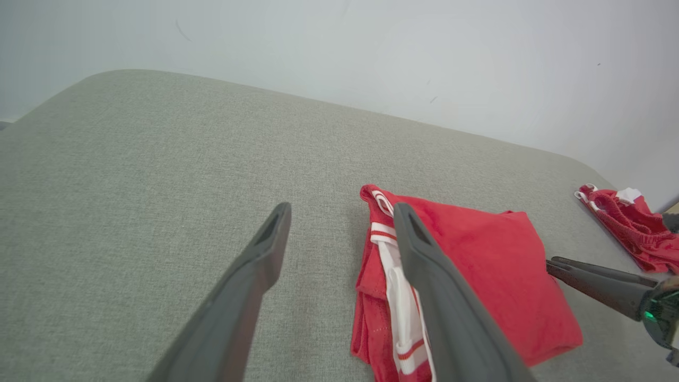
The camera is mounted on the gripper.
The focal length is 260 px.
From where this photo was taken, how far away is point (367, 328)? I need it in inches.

7.0

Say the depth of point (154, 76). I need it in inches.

15.2

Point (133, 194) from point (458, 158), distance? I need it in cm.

40.2

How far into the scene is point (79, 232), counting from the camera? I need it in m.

0.183

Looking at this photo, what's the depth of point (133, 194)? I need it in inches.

8.5

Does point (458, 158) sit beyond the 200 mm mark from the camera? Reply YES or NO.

YES

